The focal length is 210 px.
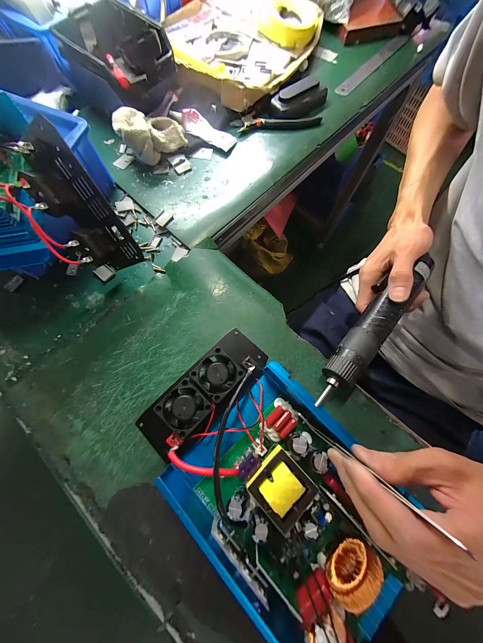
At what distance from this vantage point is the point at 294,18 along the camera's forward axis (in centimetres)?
41.2

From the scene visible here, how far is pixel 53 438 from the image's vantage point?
224 millimetres

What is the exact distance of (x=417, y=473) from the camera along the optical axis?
0.486 ft

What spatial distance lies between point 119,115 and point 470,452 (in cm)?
117.7

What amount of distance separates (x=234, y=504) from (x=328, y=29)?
2.628 feet

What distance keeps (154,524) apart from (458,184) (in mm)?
526

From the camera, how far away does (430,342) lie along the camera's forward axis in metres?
0.314

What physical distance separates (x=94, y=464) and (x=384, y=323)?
1.098ft

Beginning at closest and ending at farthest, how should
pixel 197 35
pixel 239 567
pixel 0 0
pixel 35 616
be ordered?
pixel 239 567
pixel 35 616
pixel 0 0
pixel 197 35

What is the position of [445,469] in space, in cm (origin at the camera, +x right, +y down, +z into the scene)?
(14.0, 10.2, 14.6)

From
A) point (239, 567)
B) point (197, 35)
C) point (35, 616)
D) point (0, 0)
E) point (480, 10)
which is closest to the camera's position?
point (239, 567)

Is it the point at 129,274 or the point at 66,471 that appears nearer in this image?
the point at 66,471

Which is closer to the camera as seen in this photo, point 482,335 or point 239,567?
point 239,567

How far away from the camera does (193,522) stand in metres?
0.164

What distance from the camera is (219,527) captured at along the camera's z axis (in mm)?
181

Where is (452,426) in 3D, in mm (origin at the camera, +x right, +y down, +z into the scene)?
(314, 157, 318)

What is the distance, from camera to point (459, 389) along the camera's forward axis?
1.043 ft

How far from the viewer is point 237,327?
0.267 m

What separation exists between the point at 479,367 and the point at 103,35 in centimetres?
72.8

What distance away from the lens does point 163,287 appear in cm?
28.2

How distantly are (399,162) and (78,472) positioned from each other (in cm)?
194.0

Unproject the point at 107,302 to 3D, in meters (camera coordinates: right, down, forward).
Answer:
(-0.172, -0.025, 0.274)

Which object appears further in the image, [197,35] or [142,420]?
[197,35]
